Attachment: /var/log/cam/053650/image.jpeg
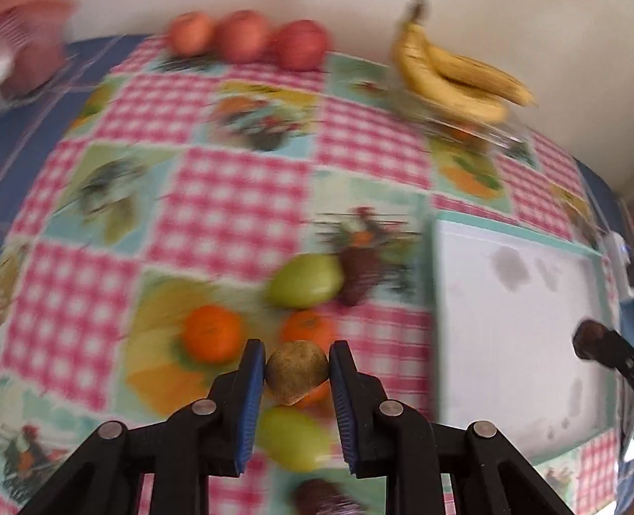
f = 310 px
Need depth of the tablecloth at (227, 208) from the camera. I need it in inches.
Around 10.0 in

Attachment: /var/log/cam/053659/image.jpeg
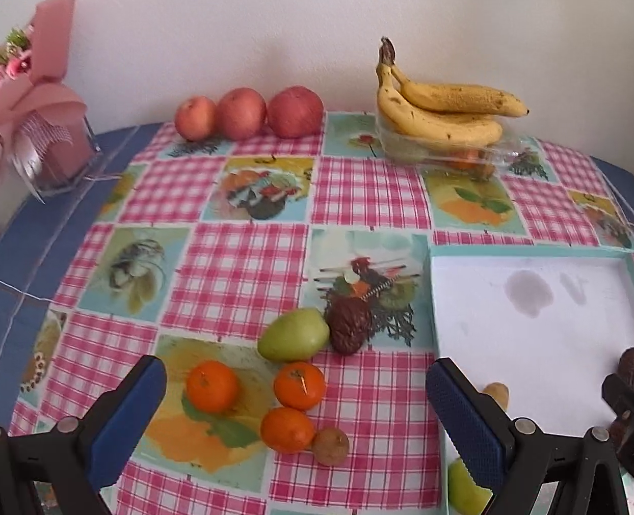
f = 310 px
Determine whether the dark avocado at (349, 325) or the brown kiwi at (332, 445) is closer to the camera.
The brown kiwi

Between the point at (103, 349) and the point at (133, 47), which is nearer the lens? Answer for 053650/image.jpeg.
The point at (103, 349)

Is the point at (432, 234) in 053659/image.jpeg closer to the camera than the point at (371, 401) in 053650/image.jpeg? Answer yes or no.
No

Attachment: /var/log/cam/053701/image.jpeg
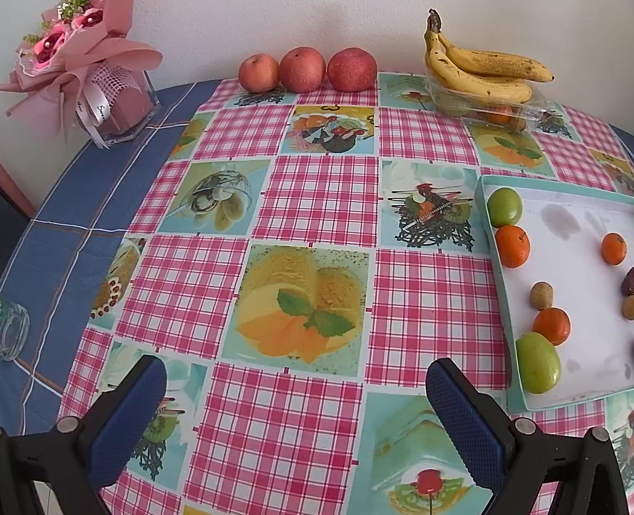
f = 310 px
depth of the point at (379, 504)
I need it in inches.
Around 6.7 in

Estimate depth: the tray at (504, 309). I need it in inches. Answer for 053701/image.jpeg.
Around 8.8 in

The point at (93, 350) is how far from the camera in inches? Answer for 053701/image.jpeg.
Around 10.0 in

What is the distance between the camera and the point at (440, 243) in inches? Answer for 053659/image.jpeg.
Around 11.4 in

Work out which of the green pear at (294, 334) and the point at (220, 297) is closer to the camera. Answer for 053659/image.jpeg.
The green pear at (294, 334)

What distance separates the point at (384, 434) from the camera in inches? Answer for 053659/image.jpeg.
Around 7.7 in

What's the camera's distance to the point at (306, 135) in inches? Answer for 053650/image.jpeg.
Around 11.8 in

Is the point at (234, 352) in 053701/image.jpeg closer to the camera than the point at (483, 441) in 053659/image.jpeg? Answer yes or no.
No

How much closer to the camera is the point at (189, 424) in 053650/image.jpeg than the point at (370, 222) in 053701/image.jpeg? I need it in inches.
9.5 in

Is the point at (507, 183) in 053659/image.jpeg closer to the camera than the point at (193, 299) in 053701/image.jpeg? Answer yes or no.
No

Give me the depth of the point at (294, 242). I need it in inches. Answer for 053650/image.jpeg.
Around 10.0 in

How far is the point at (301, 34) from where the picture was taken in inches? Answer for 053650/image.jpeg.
Around 12.3 in

